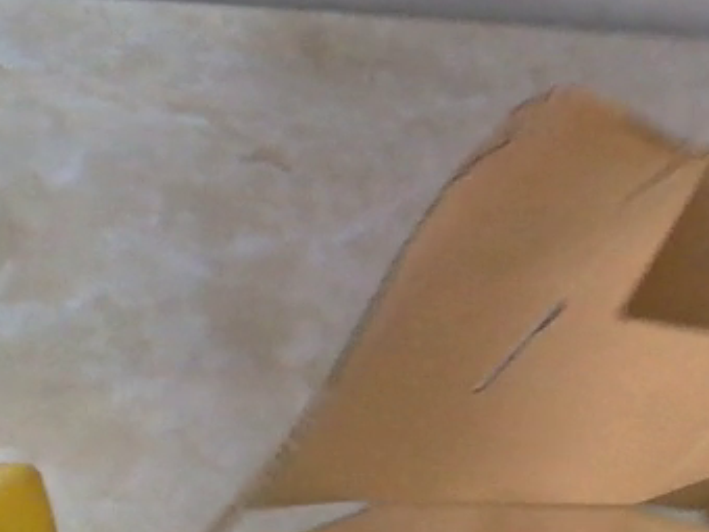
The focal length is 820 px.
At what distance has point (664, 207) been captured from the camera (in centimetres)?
19.9

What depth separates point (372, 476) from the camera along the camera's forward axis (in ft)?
0.832

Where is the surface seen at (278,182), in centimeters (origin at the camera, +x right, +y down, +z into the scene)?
(-3.9, -4.3, 42.7)

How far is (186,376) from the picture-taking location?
35.9cm

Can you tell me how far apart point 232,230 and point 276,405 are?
3.58 inches

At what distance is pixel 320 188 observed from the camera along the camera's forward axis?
433 mm

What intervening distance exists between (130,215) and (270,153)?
8.2 centimetres

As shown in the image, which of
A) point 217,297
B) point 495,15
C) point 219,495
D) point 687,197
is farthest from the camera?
point 495,15

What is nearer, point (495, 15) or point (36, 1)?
point (36, 1)

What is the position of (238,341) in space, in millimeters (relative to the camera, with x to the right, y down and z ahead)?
(-51, 33, 375)

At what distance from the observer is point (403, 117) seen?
1.561 feet

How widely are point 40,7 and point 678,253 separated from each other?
0.372m

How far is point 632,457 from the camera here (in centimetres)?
31.4

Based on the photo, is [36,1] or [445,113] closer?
[36,1]

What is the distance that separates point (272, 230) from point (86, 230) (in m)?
0.085

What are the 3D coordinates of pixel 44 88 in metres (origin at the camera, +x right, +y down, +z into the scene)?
(-0.153, -0.089, 0.417)

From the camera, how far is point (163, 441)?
0.343 metres

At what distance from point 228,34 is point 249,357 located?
20.2 cm

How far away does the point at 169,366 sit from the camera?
0.360 m

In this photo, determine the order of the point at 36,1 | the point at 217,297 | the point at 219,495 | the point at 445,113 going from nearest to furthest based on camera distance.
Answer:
the point at 219,495 < the point at 217,297 < the point at 36,1 < the point at 445,113

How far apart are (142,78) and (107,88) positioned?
20mm

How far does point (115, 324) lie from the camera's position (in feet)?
1.190

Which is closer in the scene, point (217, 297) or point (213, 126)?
point (217, 297)
